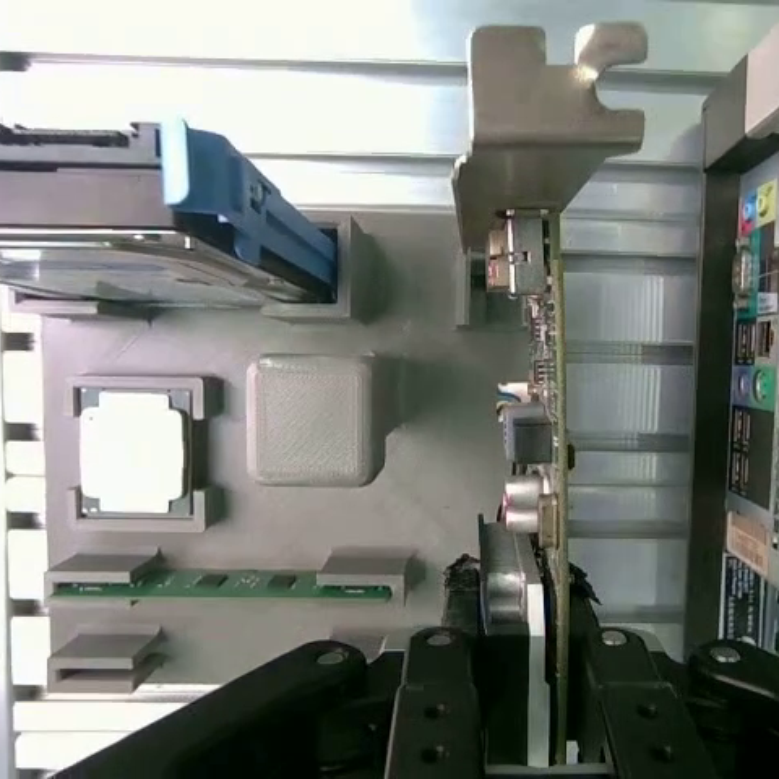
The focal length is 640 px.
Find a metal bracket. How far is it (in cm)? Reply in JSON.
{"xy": [544, 133], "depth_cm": 9.0}
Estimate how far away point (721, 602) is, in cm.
27.6
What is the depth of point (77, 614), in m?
0.278
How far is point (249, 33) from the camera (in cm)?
27.5
